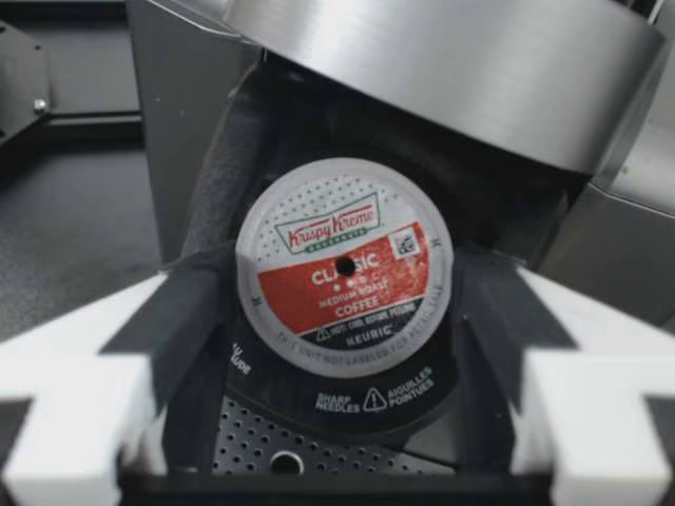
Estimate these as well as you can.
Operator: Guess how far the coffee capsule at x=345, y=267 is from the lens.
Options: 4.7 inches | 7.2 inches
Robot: 4.7 inches
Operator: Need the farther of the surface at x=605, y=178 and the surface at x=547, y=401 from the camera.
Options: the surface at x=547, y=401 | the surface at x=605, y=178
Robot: the surface at x=605, y=178
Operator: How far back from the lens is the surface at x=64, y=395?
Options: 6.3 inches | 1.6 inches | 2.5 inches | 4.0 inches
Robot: 2.5 inches
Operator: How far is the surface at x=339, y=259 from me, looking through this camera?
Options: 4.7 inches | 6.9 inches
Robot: 4.7 inches
